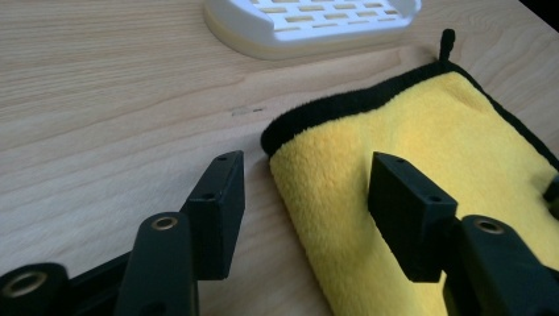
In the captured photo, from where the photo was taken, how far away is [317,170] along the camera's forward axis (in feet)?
0.361

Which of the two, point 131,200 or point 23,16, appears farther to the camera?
point 23,16

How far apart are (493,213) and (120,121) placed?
0.577 ft

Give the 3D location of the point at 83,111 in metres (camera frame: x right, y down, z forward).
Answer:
(-0.079, -0.019, 0.115)

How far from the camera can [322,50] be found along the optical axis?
182 millimetres

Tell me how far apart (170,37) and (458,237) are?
0.506 ft

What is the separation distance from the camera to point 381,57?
20.6 cm

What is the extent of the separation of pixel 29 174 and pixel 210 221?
0.075 meters

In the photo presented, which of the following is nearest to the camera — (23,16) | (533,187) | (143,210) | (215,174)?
(215,174)

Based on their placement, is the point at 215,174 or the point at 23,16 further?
the point at 23,16

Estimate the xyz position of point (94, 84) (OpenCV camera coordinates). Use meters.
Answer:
(-0.080, -0.032, 0.122)

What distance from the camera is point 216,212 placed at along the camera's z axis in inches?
2.75

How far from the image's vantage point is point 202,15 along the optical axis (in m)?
0.168

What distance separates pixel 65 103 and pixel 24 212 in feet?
0.150

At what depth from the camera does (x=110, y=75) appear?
5.01 inches

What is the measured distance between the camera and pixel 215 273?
73 millimetres

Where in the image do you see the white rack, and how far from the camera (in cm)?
(310, 20), 18.0 cm

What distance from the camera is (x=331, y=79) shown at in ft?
0.574
